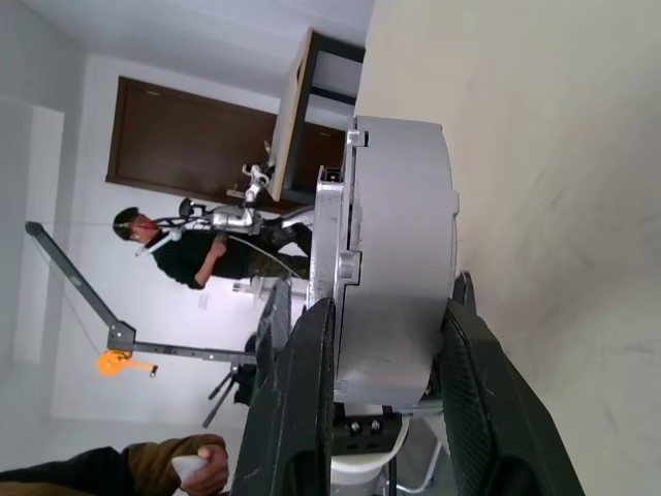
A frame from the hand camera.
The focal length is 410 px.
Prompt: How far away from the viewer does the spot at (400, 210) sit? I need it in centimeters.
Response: 8.9

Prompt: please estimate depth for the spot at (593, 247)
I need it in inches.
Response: 7.5

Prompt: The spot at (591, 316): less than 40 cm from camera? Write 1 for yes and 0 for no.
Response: 1

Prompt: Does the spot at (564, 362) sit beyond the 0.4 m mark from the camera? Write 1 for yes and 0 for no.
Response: 0

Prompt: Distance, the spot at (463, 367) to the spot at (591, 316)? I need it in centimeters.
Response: 14.7

